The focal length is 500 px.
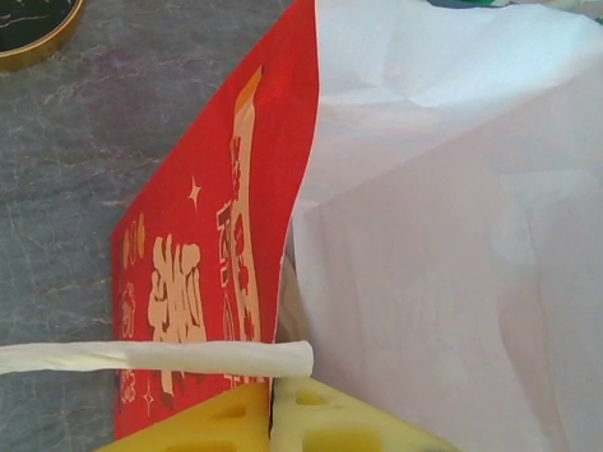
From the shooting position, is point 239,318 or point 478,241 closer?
point 239,318

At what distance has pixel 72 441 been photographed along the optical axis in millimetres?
294

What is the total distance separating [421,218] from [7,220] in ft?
0.838

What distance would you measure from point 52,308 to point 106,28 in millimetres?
209

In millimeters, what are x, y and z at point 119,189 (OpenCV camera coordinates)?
(-127, -26, 341)

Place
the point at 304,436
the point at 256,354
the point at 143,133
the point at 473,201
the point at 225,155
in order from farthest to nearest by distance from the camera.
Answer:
the point at 143,133 > the point at 473,201 > the point at 225,155 > the point at 256,354 > the point at 304,436

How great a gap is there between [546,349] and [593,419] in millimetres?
24

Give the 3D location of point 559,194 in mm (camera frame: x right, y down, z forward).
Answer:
(84, -10, 168)

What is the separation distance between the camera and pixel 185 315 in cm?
15.6

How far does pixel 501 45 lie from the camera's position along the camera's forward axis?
0.498 feet

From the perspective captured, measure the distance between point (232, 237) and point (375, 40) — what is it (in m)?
0.069

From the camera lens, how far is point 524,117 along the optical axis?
0.170 metres

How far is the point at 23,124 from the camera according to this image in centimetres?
32.3

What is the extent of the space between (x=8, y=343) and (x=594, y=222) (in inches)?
12.07

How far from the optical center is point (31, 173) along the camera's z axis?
12.55 inches

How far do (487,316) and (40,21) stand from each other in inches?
12.95

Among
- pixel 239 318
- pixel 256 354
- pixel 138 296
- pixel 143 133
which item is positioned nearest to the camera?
pixel 256 354

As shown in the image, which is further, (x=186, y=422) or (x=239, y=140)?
(x=239, y=140)

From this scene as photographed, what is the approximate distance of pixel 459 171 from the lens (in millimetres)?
190

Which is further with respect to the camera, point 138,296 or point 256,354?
point 138,296

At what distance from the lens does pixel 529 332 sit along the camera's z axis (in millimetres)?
176

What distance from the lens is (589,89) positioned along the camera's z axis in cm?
15.8

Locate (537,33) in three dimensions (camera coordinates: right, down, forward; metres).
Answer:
(0.070, -0.057, 0.151)
